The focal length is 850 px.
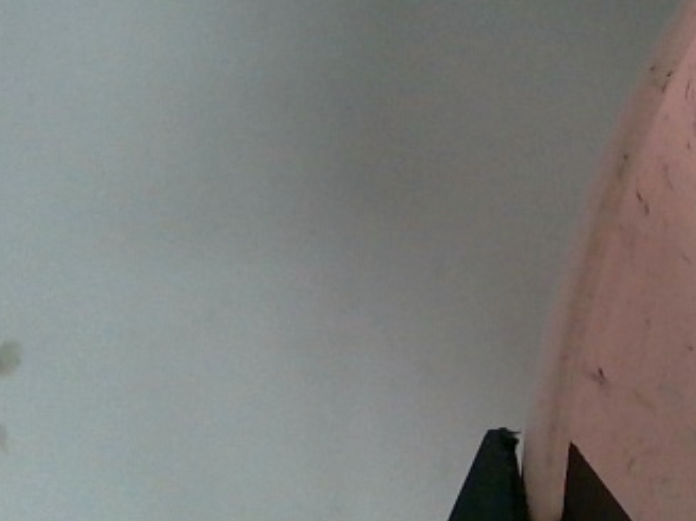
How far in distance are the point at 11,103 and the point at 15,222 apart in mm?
34

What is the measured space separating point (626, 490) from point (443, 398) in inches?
4.23

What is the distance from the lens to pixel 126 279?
23.2 centimetres

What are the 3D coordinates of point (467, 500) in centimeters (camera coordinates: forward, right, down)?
(8.4, 1.2, 2.4)

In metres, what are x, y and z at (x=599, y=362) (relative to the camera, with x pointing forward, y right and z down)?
(0.112, 0.034, 0.014)

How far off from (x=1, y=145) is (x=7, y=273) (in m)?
0.035

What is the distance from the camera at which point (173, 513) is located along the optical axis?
221mm

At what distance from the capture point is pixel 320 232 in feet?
0.752

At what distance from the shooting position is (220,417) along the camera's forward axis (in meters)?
0.224

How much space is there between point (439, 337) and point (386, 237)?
30 millimetres

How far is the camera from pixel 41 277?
0.768ft

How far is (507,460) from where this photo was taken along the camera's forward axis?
88mm

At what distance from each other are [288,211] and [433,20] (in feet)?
0.220

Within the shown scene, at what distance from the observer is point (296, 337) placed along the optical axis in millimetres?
225

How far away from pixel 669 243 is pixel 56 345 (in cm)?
16.8

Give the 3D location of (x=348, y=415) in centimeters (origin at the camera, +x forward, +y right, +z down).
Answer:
(22.1, 0.0, 4.0)

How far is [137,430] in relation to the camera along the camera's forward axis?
225mm

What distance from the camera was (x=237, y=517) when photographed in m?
0.220
